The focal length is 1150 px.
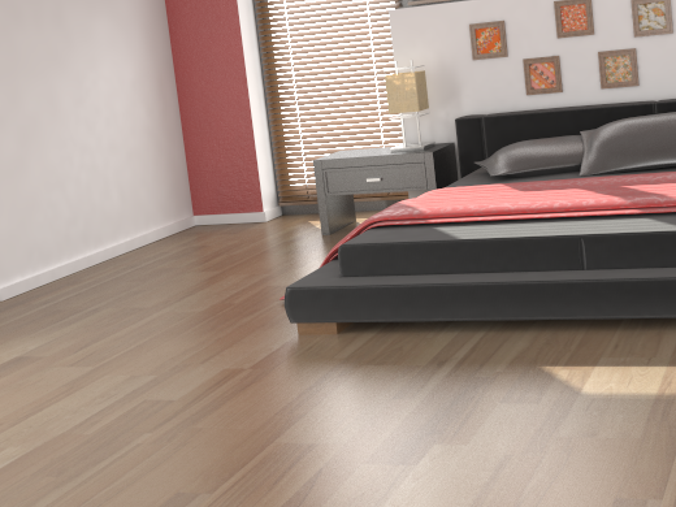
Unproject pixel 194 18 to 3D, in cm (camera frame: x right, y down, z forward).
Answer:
(-89, -145, 706)

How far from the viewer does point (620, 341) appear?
12.4 feet

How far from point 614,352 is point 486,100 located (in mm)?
2951

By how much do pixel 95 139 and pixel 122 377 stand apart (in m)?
2.65

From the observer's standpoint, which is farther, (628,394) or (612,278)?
(612,278)

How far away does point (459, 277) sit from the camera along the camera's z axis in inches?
162

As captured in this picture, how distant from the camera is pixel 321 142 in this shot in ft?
23.3

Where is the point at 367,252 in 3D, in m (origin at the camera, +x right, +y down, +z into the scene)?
(0.11, 0.00, 4.31)

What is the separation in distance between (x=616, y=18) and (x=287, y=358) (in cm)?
301

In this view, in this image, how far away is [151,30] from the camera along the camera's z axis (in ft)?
22.8

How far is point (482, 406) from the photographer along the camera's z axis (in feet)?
10.9

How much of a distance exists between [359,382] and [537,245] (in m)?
0.86

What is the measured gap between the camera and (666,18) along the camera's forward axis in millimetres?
5886

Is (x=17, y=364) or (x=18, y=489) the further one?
(x=17, y=364)

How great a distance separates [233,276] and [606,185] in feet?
6.07

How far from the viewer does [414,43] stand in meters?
6.45

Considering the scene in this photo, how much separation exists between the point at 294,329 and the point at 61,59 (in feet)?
8.32

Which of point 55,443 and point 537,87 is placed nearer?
point 55,443

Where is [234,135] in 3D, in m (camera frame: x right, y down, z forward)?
(-0.64, -0.73, 7.13)

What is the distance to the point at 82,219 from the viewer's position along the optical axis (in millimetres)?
6296

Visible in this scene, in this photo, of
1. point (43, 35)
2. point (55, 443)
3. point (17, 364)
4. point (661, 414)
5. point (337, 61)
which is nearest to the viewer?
point (661, 414)

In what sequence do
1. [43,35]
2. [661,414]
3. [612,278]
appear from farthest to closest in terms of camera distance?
[43,35] → [612,278] → [661,414]

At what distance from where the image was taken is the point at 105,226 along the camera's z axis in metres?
6.50
